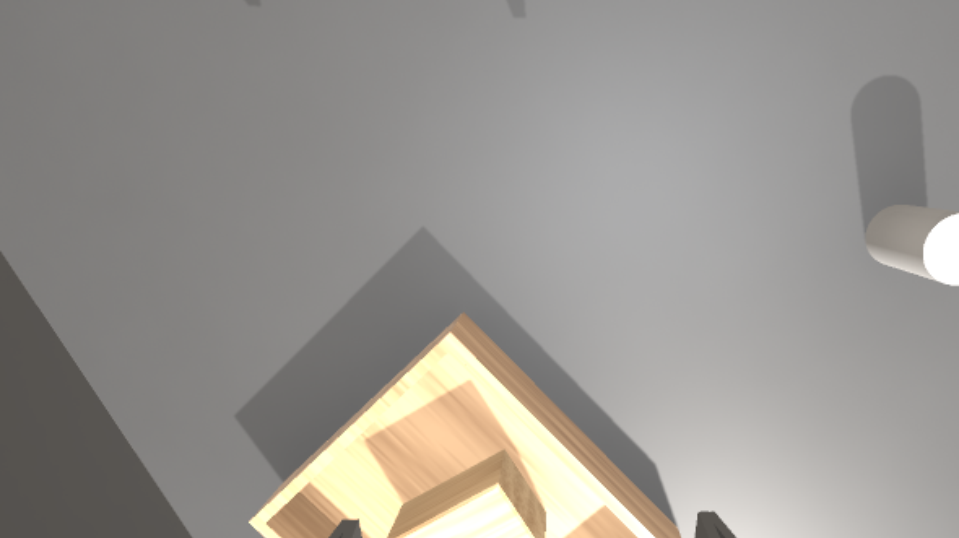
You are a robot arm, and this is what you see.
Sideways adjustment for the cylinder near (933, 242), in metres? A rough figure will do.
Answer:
right by 0.12 metres
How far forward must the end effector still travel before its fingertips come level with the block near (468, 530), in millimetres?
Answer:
about 63 millimetres
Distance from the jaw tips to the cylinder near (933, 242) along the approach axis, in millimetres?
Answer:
about 71 millimetres
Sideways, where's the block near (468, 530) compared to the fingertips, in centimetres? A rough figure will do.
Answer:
left by 2 centimetres
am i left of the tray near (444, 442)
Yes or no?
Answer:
no
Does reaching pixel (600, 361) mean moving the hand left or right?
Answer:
right
